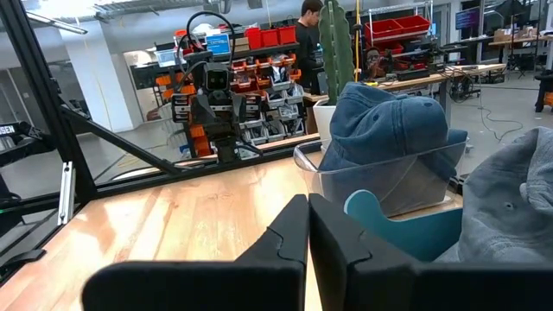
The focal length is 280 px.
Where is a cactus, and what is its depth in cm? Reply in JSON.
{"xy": [333, 24], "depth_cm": 60.4}
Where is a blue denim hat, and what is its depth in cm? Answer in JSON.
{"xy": [389, 126], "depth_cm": 36.8}
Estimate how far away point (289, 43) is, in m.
2.216
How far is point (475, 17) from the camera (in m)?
4.487
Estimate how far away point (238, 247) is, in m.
0.417
